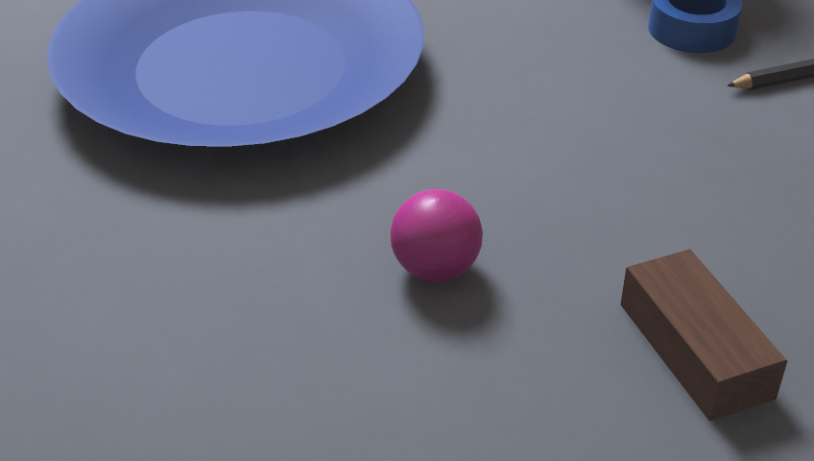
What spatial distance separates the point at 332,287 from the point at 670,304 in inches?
5.67

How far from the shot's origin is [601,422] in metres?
0.469

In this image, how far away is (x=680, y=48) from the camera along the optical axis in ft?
2.199

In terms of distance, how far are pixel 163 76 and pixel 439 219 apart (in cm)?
21.6

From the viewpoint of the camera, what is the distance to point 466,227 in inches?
19.99

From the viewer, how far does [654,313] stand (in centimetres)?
49.0

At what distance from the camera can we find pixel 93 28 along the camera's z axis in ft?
2.163

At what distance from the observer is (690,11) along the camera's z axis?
69.8 centimetres

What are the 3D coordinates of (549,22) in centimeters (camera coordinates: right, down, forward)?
(8.2, -11.9, 69.4)

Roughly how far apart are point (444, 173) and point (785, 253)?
0.162 m

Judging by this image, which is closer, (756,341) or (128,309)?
(756,341)

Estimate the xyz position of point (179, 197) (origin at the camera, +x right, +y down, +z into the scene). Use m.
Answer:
(-0.108, -0.016, 0.574)

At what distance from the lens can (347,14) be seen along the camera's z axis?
0.682 m

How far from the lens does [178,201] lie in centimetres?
57.2

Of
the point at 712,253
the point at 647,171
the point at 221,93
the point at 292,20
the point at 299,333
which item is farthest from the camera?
the point at 292,20

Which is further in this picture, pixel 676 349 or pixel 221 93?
pixel 221 93

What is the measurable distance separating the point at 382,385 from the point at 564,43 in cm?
27.3
